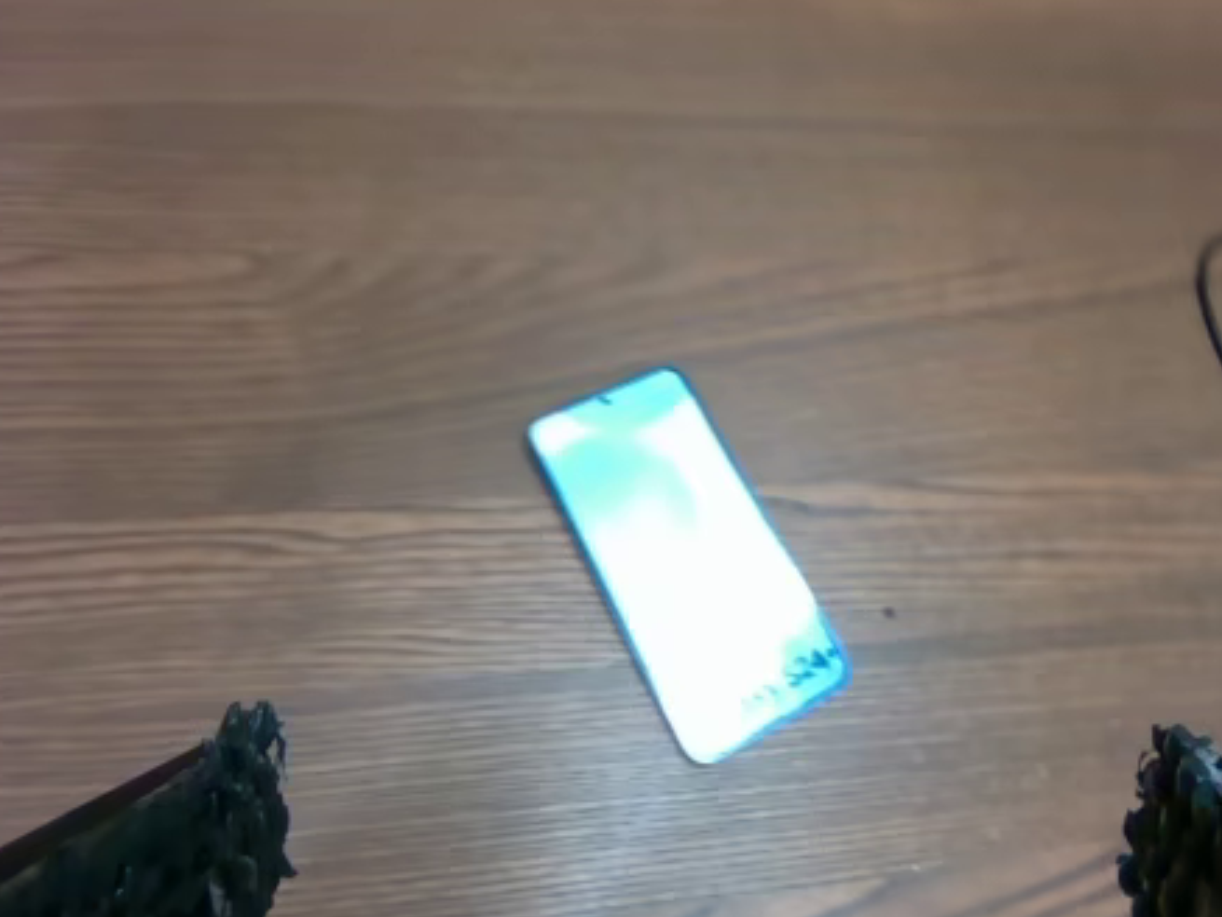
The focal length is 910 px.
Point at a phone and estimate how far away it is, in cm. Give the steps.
Pixel: (728, 633)
Edge pixels: (607, 391), (774, 726)
Size in the image = √((774 - 607)² + (726 - 391)²) = 374 px
Real size ≈ 15.7 cm
Distance = focal length × real size / size in the image = 910 × 15.7 / 374 = 38.2 cm
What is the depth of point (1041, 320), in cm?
46.9
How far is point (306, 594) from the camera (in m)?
0.350
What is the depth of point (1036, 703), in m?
0.389
